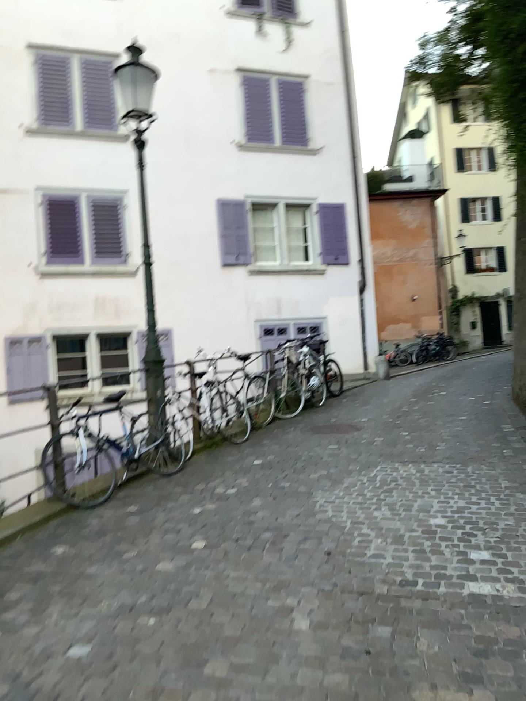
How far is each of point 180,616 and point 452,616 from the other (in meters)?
1.22

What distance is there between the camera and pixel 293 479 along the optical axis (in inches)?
191

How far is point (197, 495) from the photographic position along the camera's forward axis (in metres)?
4.59

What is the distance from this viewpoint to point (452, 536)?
3477mm

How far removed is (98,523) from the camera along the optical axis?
13.3 feet

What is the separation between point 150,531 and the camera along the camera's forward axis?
12.7ft

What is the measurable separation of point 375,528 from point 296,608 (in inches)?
43.3

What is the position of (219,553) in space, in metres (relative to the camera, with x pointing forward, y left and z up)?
(3.43, 0.25, -1.23)

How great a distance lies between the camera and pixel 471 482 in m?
4.49

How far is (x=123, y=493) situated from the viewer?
4.75 m

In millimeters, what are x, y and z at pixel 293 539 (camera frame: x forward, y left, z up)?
(3578, -191, -1201)

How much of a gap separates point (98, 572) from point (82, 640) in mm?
722

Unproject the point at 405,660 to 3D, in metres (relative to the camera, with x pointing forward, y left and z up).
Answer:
(2.29, -0.56, -1.24)

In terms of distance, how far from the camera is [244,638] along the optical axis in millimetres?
2488

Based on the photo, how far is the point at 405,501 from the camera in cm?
415
